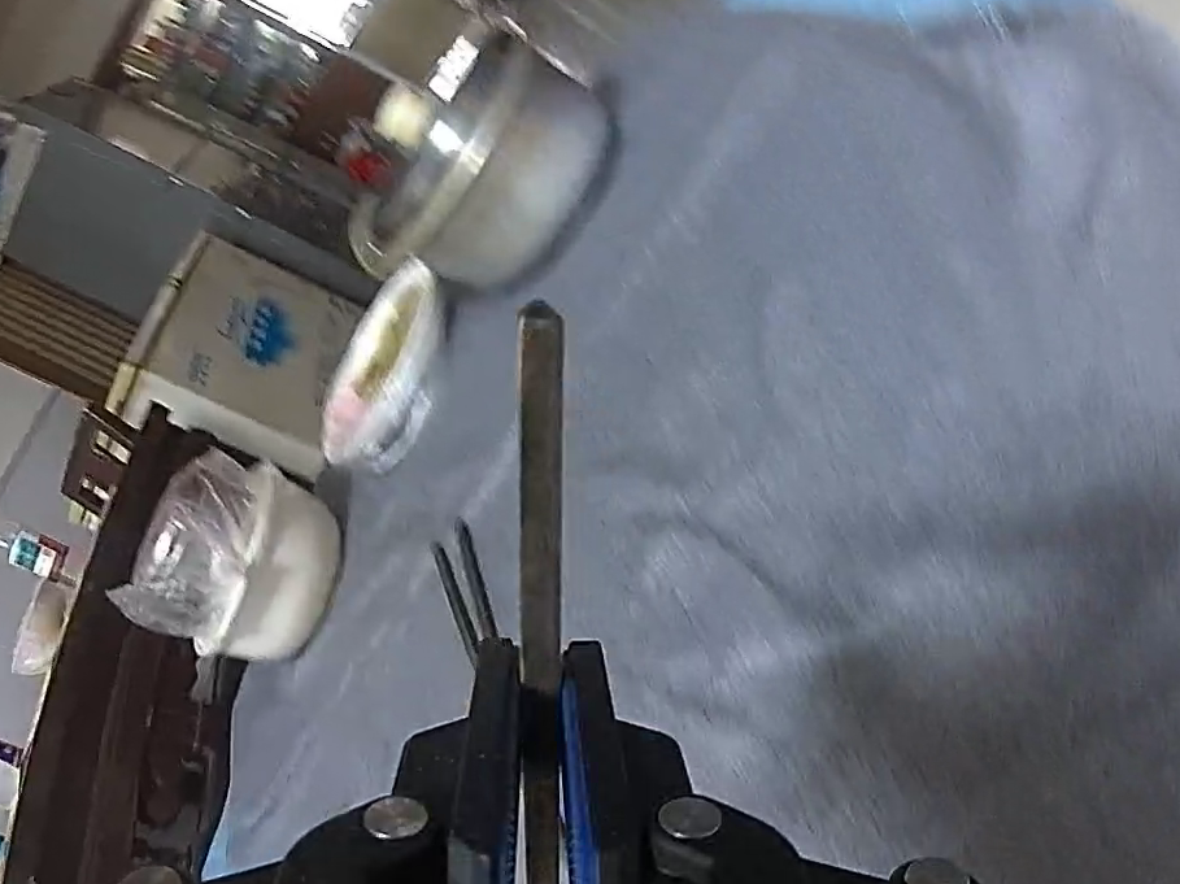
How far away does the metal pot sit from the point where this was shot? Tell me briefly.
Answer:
The metal pot sits 19 inches from the camera.
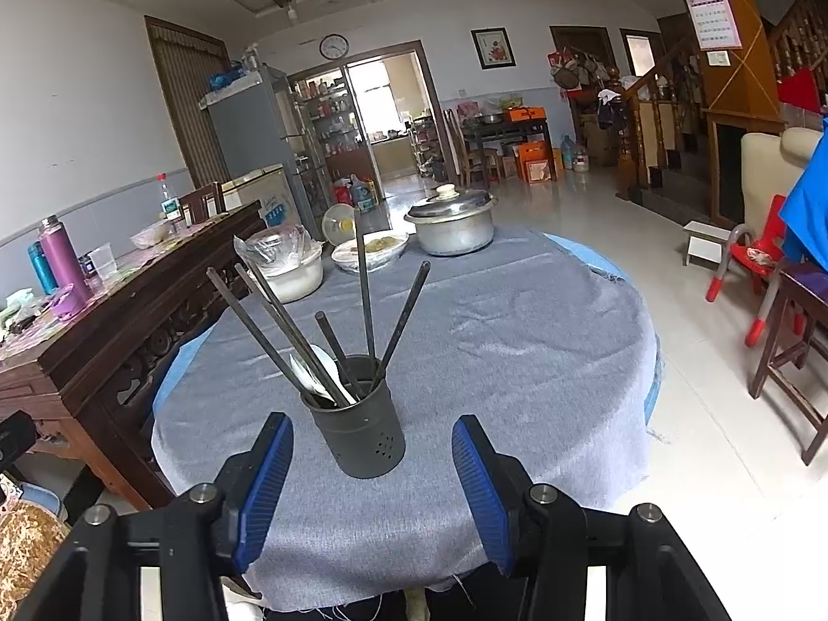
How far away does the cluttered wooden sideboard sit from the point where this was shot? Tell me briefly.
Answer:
The cluttered wooden sideboard sits 19 inches from the camera.
